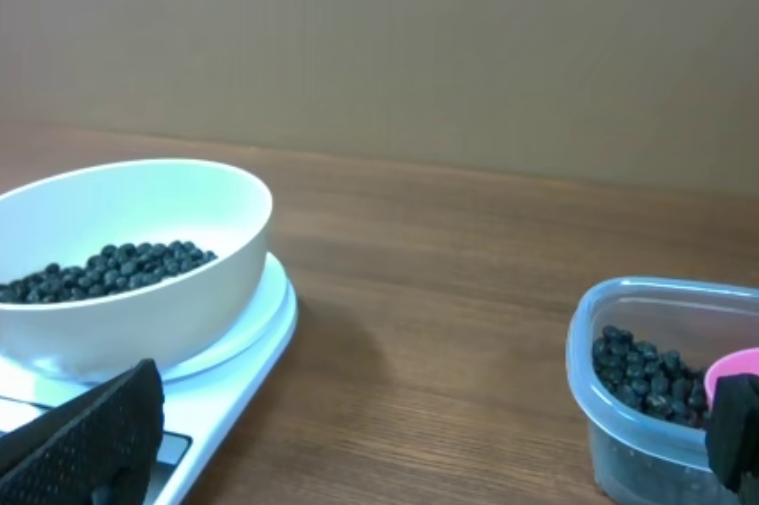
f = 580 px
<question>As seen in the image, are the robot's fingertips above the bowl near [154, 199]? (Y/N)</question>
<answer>N</answer>
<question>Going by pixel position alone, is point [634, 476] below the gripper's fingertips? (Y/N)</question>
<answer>Y</answer>
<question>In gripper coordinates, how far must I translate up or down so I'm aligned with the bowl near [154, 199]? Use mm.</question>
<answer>down 101 mm</answer>
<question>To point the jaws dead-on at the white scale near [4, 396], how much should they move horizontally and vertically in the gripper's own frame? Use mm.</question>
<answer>left 235 mm, down 157 mm</answer>
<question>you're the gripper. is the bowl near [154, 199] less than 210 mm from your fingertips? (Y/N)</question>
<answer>N</answer>
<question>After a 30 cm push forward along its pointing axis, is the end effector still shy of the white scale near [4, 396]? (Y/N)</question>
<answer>N</answer>
